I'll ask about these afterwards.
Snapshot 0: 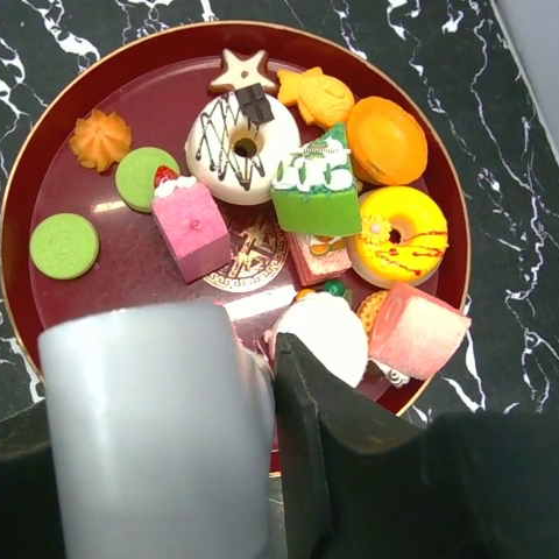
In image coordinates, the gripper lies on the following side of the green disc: right.
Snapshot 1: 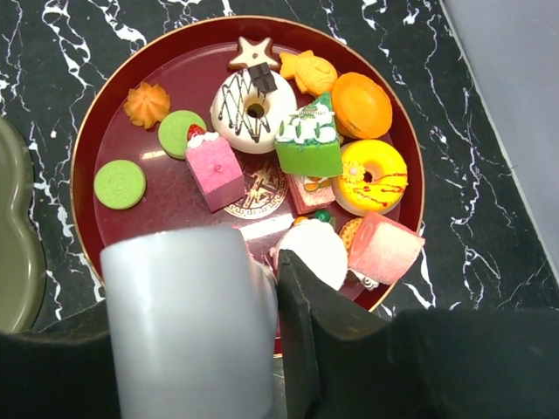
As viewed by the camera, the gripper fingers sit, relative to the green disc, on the right.
